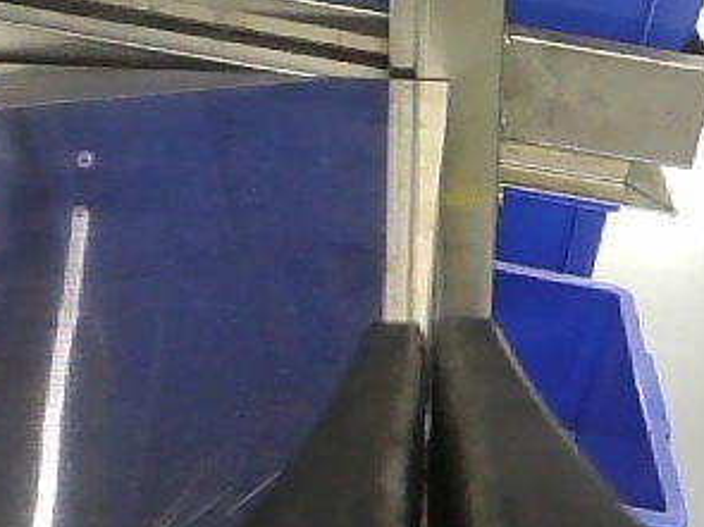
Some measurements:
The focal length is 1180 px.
Which of the spot at pixel 662,72 and the spot at pixel 199,246 is at the greater distance from the camera?
The spot at pixel 662,72.
Seen from the camera, which is farther off, the spot at pixel 161,375 or the spot at pixel 70,256?
The spot at pixel 70,256.
For the log: distance between the spot at pixel 662,72 and the spot at pixel 540,306?
0.595 meters.
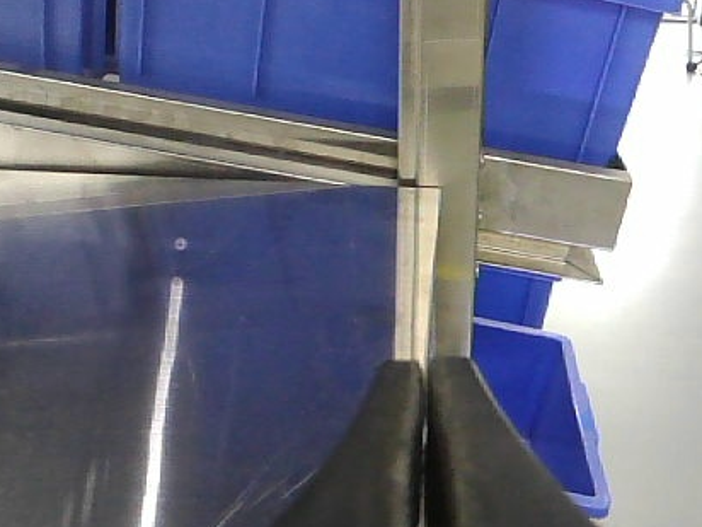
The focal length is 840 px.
Which of the spot at pixel 128,0 and the spot at pixel 636,336 is at the greater distance from the camera?
The spot at pixel 636,336.
Seen from the camera, which is farther off, the spot at pixel 138,239 or the spot at pixel 631,357?
The spot at pixel 631,357.
For the log: distance between the spot at pixel 505,111 and the spot at pixel 636,336?
1.411 meters.
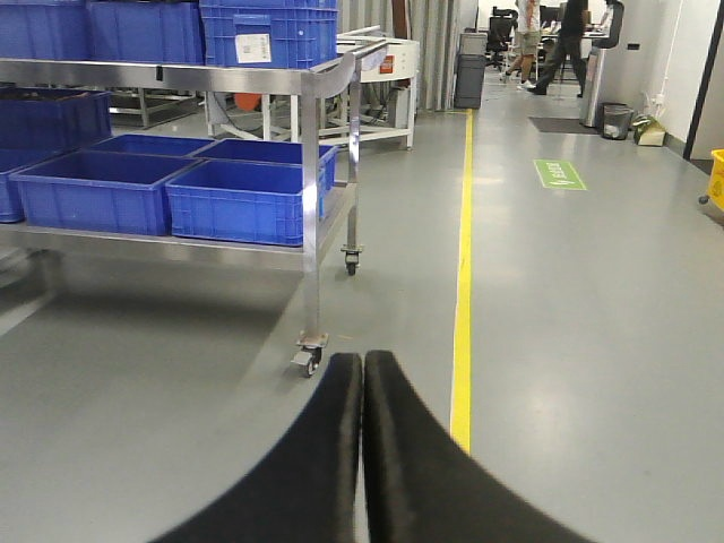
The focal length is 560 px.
Which of the spot at pixel 533,169 and the spot at pixel 448,289 is at the greater distance from the camera?
The spot at pixel 533,169.
Seen from the camera, which is farther off, the spot at pixel 137,365 or the spot at pixel 376,462?
The spot at pixel 137,365.
For the log: distance between the spot at pixel 137,365 and the spot at pixel 376,462?
1.835 meters.
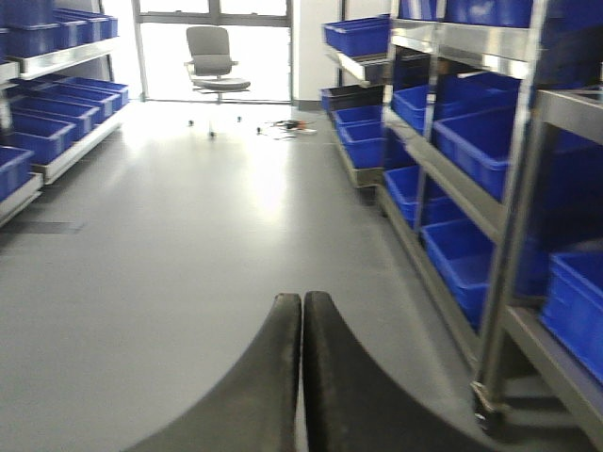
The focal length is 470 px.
Which of the spot at pixel 190,363 and the spot at pixel 89,181 is at the greater distance from the camera?
The spot at pixel 89,181.
Seen from the camera, which is farther off, the spot at pixel 35,104 or the spot at pixel 408,133?
The spot at pixel 35,104.
For the log: distance between the spot at pixel 35,104 and the spot at pixel 480,192?
3.033 meters.
